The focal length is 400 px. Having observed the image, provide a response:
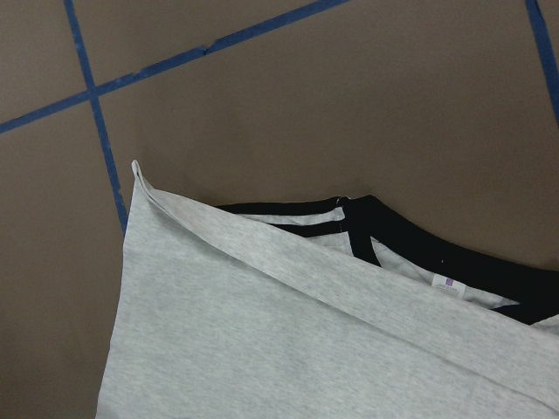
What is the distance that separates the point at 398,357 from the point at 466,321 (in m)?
0.063

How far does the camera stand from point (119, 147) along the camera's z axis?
0.392 meters

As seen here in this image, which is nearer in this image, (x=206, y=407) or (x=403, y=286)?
(x=403, y=286)

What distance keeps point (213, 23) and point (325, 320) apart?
28.3 centimetres

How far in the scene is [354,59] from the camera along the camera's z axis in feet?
1.109

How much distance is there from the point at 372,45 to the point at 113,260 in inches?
12.28

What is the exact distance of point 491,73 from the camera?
316mm

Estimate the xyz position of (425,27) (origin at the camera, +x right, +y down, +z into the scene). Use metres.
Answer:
(0.117, -0.146, 0.325)

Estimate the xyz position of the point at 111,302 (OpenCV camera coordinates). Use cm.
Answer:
(-16.8, 9.4, 40.2)

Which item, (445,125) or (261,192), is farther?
(261,192)

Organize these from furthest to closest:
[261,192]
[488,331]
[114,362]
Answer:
[114,362], [261,192], [488,331]

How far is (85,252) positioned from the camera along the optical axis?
0.406 meters

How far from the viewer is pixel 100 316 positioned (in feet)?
1.330

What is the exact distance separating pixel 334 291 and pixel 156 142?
21.5 cm

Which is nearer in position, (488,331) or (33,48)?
(488,331)

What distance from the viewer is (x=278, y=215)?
354 millimetres

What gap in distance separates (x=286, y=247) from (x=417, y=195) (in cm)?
11.8

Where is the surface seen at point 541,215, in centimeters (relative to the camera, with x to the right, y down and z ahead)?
(20.2, 0.5, 31.2)

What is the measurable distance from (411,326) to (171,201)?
23.7cm

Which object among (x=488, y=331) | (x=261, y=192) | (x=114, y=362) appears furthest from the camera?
(x=114, y=362)

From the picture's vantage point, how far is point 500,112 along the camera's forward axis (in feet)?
1.035

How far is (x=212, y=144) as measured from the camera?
37.0cm

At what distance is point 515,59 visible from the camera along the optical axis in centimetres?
31.2
